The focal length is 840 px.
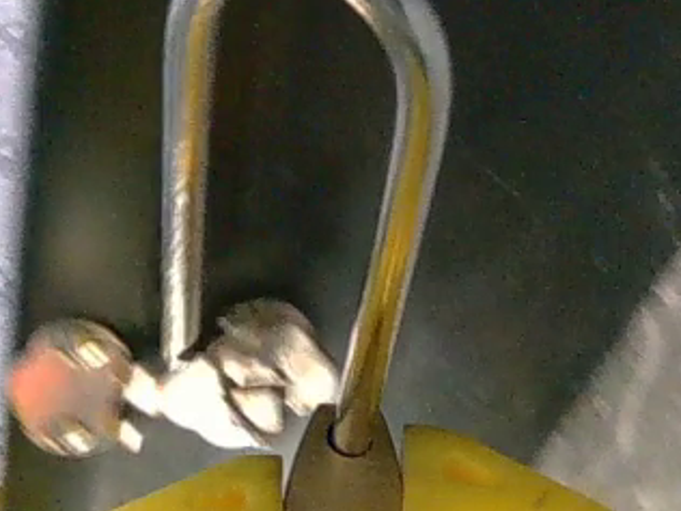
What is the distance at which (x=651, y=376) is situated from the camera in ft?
0.400

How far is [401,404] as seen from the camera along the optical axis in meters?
0.131

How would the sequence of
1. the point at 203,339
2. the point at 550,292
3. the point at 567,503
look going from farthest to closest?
1. the point at 550,292
2. the point at 203,339
3. the point at 567,503

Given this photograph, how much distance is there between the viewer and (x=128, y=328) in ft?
0.317

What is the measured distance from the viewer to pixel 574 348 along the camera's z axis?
0.128 meters

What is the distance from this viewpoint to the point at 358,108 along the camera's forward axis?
0.084 metres

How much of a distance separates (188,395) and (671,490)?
2.63 inches

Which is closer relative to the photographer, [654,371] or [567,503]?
[567,503]

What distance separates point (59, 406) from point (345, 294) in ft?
0.117

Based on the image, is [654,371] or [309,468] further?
[654,371]

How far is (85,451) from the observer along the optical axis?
106mm

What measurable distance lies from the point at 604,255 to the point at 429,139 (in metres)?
0.055

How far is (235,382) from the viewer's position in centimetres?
10.1

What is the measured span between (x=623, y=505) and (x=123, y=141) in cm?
9.1

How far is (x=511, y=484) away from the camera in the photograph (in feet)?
0.269

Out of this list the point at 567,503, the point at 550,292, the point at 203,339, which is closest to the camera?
the point at 567,503

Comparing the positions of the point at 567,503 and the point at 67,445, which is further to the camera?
the point at 67,445

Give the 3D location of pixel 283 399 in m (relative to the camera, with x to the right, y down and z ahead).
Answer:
(-0.007, 0.017, 0.104)

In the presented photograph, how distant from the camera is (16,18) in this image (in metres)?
0.749

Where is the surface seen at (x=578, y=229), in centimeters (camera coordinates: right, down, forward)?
(3.2, -0.4, 11.3)

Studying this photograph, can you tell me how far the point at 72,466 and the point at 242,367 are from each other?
3.3 cm

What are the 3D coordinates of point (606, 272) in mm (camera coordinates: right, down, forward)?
(37, 2, 118)

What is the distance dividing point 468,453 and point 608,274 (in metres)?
0.042
